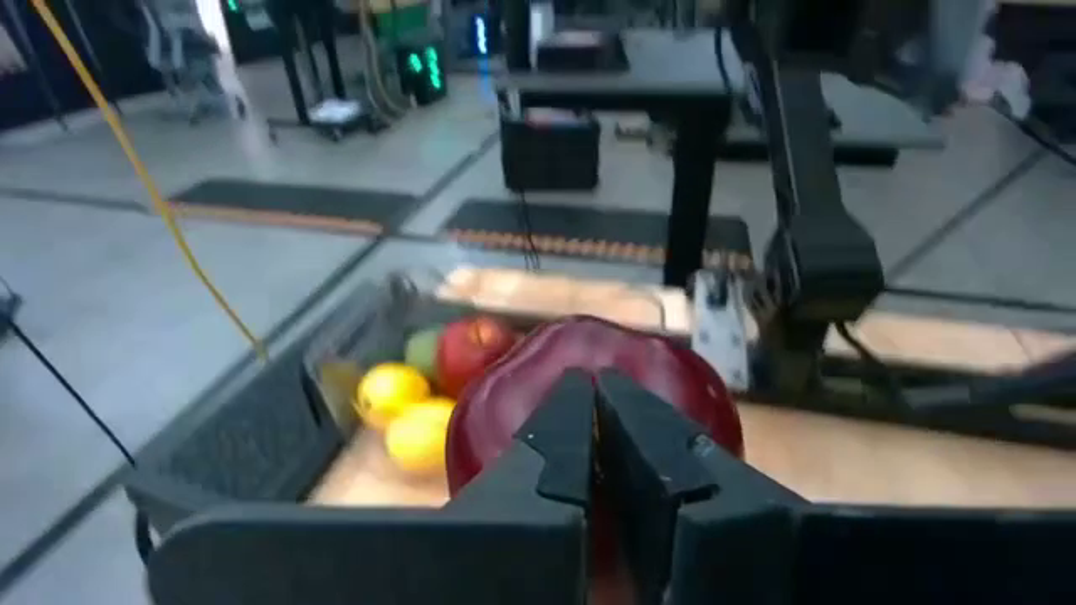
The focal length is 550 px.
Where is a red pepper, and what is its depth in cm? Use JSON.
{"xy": [577, 341], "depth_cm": 12.1}
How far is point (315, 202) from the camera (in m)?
2.97
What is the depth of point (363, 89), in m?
4.23
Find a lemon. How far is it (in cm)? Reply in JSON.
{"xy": [394, 387], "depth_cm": 44.2}
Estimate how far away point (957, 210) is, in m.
2.82
